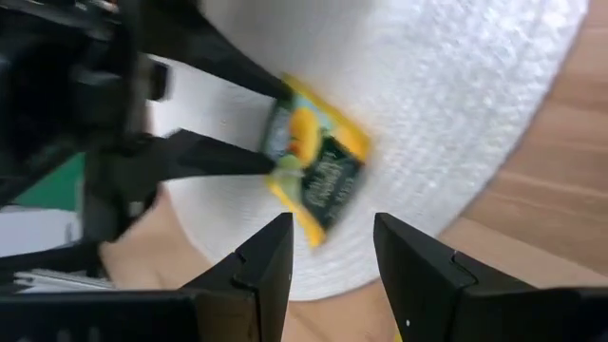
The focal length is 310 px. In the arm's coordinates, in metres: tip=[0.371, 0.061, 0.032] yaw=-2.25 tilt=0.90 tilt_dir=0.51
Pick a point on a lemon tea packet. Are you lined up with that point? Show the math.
Lemon tea packet: pixel (315, 142)
Spot straight below the gripper: (395, 212)
Error right in the image ≈ -0.044 m
Error up in the image ≈ 0.031 m
Image right, in the arm's axes = (cos(yaw), sin(yaw)) = (cos(-2.25), sin(-2.25)) = (-0.628, -0.778)
Image up, in the arm's axes = (-sin(yaw), cos(yaw)) = (0.778, -0.628)
Move = error right * image right + error up * image up = -0.044 * (-0.628, -0.778) + 0.031 * (0.778, -0.628) = (0.052, 0.015) m
Goal = tip + move = (0.371, 0.061) + (0.052, 0.015) = (0.423, 0.076) m
Distance to move = sqrt(0.052^2 + 0.015^2) = 0.054 m
Lined up (within 0.02 m)? 0.054 >= 0.02, so no
